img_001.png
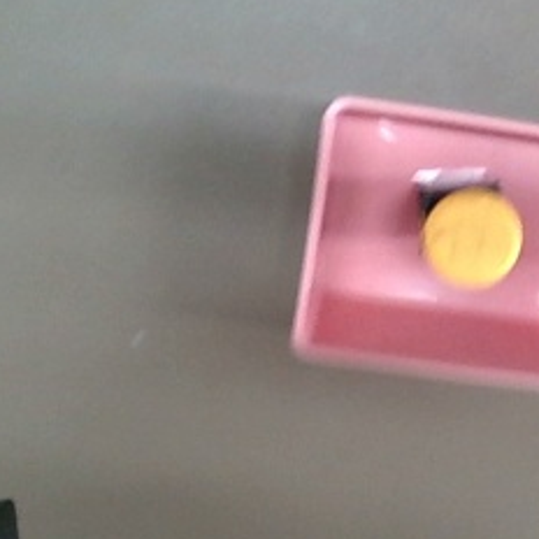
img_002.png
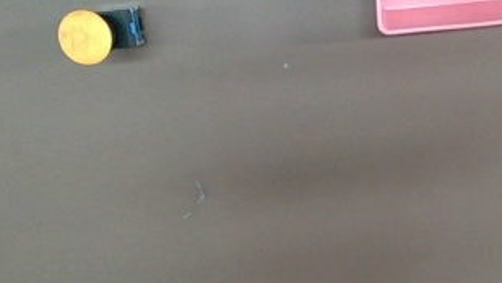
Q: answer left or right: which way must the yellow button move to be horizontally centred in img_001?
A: left
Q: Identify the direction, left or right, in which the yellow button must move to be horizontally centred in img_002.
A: right
